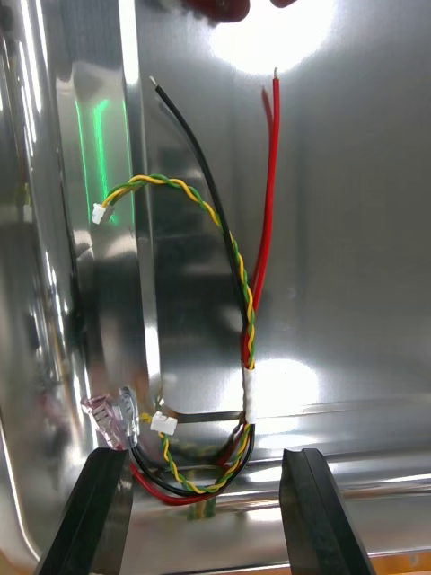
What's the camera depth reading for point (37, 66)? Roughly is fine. 11 centimetres.
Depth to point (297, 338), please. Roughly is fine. 14 centimetres.
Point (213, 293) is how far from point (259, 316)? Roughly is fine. 2 centimetres.
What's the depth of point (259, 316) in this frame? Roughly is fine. 13 centimetres.
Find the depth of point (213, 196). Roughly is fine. 12 centimetres.
